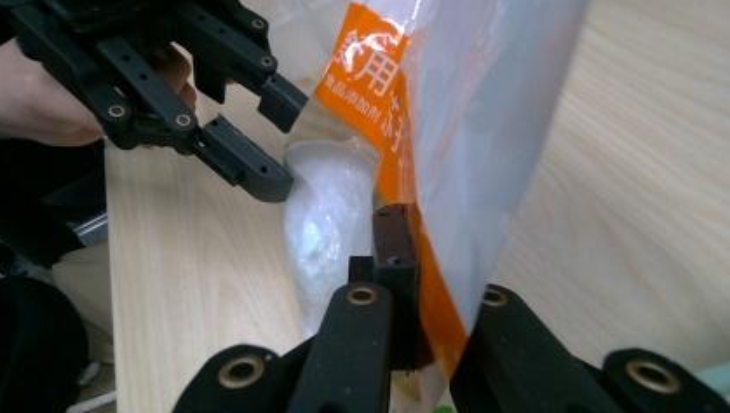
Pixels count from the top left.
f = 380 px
For the point at (x=488, y=368) versus the point at (x=725, y=258), the deeper object is the point at (x=725, y=258).
distance from the point at (x=201, y=311) to the point at (x=483, y=335) is roughly 7.5 inches
From the viewpoint of this photo, the point at (x=201, y=311) is 8.3 inches away.
The difference in camera distance, the point at (x=215, y=246) minus the point at (x=483, y=335), is 6.9 inches.
The vector from the point at (x=725, y=258) to the point at (x=488, y=368) has a length of 6.8 inches.
In this image, the depth of the point at (x=682, y=173) is roughly 7.5 inches.
The camera sees the point at (x=314, y=218) at a depth of 5.8 inches.
The estimated distance from the point at (x=314, y=218) to the point at (x=682, y=173) is 7.3 inches.
